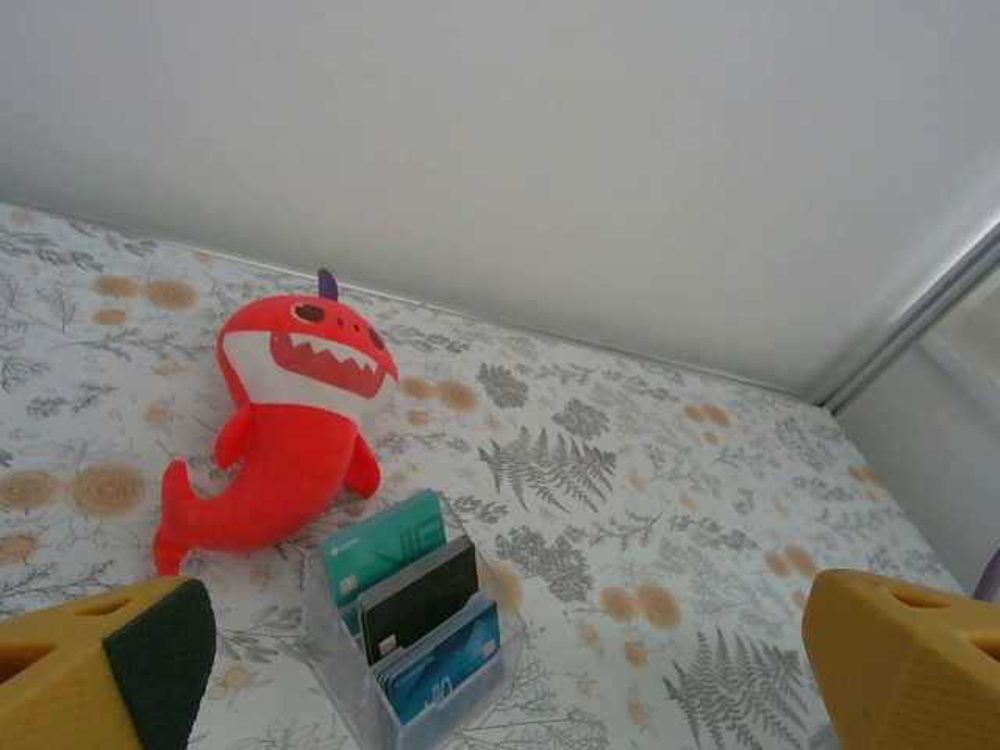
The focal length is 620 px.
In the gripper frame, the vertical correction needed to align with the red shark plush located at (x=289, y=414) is 4.7 inches down.
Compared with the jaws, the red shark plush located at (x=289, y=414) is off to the left.
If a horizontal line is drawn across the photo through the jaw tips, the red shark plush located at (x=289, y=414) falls above it.
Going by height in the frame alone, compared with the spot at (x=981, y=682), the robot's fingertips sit higher.
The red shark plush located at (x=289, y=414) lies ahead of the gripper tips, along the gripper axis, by 10.8 inches.
